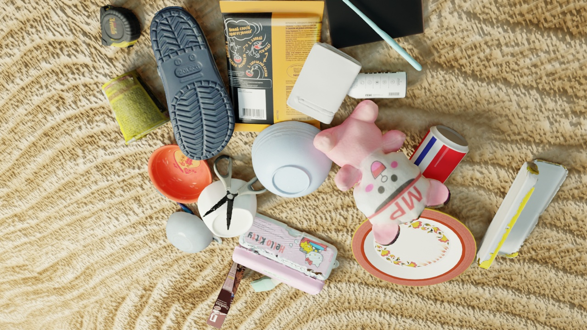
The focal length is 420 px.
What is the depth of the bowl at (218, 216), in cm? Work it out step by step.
Endpoints: (197, 207), (257, 207)
Physical size ≈ 11.5 cm
Size in the image = 257 − 197 = 60 px
Depth = focal length × physical size ÷ size in the image = 420 × 11.5 ÷ 60 = 80.5 cm
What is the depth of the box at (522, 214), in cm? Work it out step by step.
Endpoints: (550, 161), (484, 268)
Physical size ≈ 21.7 cm
Size in the image = √((550 − 484)² + (268 − 161)²) = 126 px
Depth = focal length × physical size ÷ size in the image = 420 × 21.7 ÷ 126 = 72.3 cm
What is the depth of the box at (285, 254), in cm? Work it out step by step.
Endpoints: (241, 235), (330, 273)
Physical size ≈ 20.4 cm
Size in the image = √((330 − 241)² + (273 − 235)²) = 97 px
Depth = focal length × physical size ÷ size in the image = 420 × 20.4 ÷ 97 = 88.3 cm
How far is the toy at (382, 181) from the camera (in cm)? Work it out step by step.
Endpoints: (343, 122), (417, 219)
Physical size ≈ 19.7 cm
Size in the image = √((417 − 343)² + (219 − 122)²) = 122 px
Depth = focal length × physical size ÷ size in the image = 420 × 19.7 ÷ 122 = 67.8 cm
